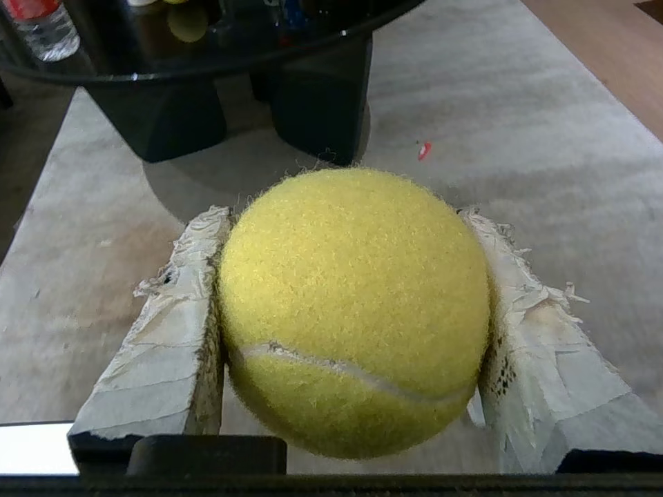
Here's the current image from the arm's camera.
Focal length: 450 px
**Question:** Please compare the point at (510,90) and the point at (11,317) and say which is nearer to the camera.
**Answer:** The point at (11,317)

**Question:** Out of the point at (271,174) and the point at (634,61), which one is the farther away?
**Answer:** The point at (634,61)

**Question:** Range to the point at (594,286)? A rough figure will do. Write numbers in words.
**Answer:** Eighty-two centimetres

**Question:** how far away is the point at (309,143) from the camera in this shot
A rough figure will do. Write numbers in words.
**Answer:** One hundred eight centimetres

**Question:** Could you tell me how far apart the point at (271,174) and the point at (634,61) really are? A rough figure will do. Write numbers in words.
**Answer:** One hundred five centimetres

